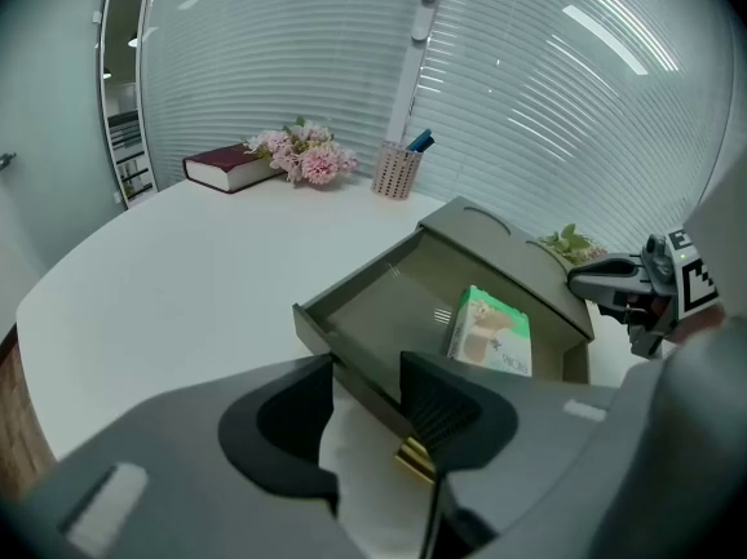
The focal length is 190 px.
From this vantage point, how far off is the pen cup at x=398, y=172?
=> 33.3 cm
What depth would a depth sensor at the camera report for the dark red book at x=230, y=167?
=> 25.4 cm
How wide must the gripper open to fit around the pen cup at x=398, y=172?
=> 7.0 cm
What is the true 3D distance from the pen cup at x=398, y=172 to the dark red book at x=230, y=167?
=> 28.6 cm
